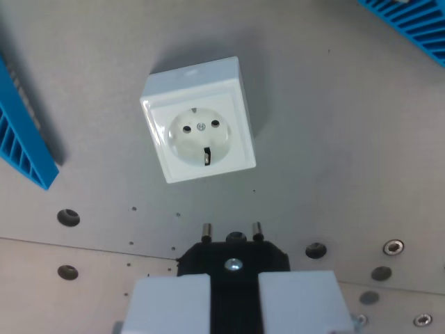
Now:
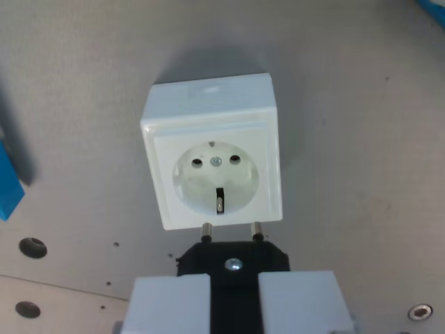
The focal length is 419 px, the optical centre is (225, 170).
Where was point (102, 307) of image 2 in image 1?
[128, 264]
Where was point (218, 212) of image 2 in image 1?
[206, 164]
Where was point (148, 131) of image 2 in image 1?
[146, 105]
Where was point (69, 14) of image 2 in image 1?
[81, 27]
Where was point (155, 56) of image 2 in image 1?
[148, 52]
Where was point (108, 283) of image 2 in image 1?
[131, 243]
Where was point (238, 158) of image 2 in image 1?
[217, 122]
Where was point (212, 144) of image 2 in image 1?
[194, 110]
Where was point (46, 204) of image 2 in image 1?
[76, 179]
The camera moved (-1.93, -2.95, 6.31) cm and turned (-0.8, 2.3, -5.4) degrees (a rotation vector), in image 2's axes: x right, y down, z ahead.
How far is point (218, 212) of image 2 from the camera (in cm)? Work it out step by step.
In image 1: (206, 164)
Lens distortion: small
Corrected for the turn = (206, 164) rotated by (0.8, -2.3, 5.4) degrees = (190, 156)
Parallax in y = 156 - 212 = -56 px
Pixels from centre = 156 - 170 = -14 px
Depth = (focal length * move down - pixels from centre * move ahead) / parallax = (419 * (-2.95) - (-14) * 6.31) / (-56) = (-1236.05 - (-88.34)) / (-56) = -1147.71 / (-56) = 20.5 cm
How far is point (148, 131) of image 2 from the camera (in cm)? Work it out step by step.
In image 1: (146, 105)
Lens distortion: small
Corrected for the turn = (146, 105) rotated by (0.8, -2.3, 5.4) degrees = (135, 90)
Parallax in y = 90 - 131 = -41 px
Pixels from centre = 90 - 170 = -80 px
Depth = (focal length * move down - pixels from centre * move ahead) / parallax = (419 * (-2.95) - (-80) * 6.31) / (-41) = (-1236.05 - (-504.8)) / (-41) = -731.25 / (-41) = 17.8 cm
